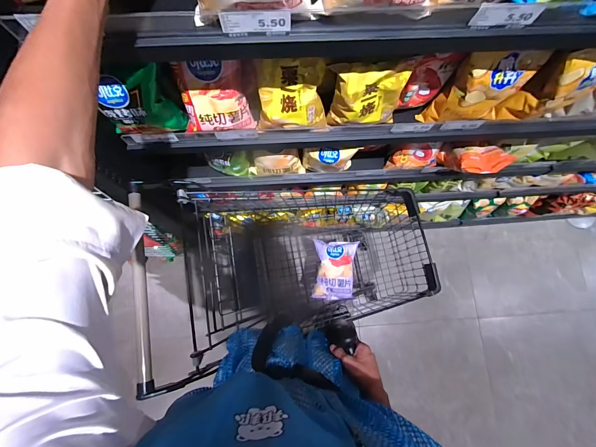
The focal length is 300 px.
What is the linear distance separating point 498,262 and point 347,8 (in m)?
1.640

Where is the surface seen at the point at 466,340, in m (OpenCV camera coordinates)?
(0.822, 0.571, 1.446)

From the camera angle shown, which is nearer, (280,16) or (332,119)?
(280,16)

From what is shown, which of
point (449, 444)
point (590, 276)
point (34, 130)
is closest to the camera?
point (34, 130)

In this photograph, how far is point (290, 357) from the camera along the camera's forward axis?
55.7cm

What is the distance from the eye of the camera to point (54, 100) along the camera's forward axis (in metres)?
0.243

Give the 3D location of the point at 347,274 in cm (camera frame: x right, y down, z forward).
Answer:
(16.9, 17.4, 101.5)

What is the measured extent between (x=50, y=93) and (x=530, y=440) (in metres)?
1.964

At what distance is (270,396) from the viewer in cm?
35.6

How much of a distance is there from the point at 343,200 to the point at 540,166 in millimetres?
645

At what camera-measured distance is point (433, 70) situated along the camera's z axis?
1.894 feet

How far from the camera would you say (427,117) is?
67.2 centimetres

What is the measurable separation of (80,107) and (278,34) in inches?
10.71

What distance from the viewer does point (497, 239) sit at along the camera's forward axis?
1621mm

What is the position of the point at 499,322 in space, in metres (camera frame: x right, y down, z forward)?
(0.988, 0.487, 1.450)

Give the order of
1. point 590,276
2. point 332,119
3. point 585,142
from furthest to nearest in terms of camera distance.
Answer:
point 590,276
point 585,142
point 332,119

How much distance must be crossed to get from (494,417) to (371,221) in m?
1.087

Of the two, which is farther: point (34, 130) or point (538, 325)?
point (538, 325)

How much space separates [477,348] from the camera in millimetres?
1436

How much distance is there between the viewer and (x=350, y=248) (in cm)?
103.4

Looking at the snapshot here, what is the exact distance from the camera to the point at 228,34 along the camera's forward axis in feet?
1.329

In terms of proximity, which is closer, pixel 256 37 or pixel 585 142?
pixel 256 37

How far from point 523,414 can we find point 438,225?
3.081ft
